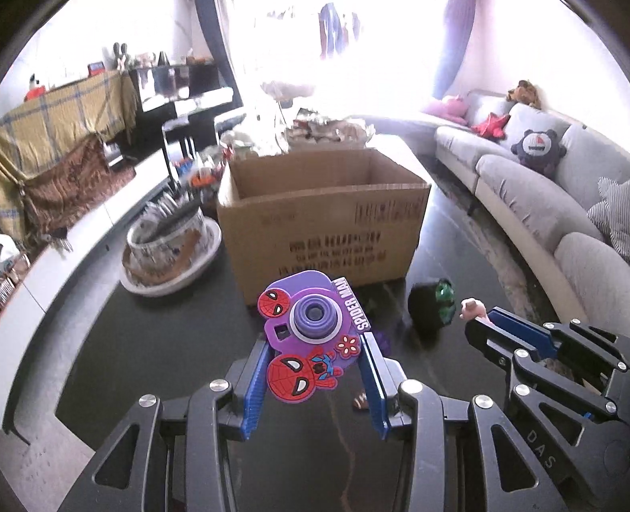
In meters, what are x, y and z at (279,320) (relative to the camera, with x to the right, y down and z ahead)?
(-0.017, 0.029, 0.110)

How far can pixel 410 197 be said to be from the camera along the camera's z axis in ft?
0.838

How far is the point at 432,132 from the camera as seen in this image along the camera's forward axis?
1.614 metres

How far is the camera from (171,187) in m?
1.642

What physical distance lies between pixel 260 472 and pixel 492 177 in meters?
1.338

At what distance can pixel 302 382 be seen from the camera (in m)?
0.095

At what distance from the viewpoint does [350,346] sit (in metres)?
0.103

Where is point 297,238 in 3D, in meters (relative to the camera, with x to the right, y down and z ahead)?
(-0.018, -0.019, 0.262)

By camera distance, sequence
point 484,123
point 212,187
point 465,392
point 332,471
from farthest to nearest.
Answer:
point 484,123
point 212,187
point 465,392
point 332,471

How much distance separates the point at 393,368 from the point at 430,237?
16.00 inches

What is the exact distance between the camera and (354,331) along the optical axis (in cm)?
10.8

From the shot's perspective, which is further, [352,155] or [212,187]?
[212,187]

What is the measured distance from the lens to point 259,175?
1.140 ft

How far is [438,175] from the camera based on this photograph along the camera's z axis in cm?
174.0

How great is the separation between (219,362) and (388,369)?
0.777 ft

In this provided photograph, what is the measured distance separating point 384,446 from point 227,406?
197mm

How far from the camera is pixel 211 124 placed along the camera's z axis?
1.777 m

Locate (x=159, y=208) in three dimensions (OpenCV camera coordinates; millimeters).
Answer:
(-298, -97, 402)

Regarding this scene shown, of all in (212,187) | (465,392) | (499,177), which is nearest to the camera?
(465,392)

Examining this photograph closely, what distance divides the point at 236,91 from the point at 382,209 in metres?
2.751

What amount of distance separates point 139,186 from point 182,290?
1383 mm

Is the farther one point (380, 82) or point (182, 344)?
point (380, 82)

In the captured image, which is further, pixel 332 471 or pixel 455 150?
pixel 455 150
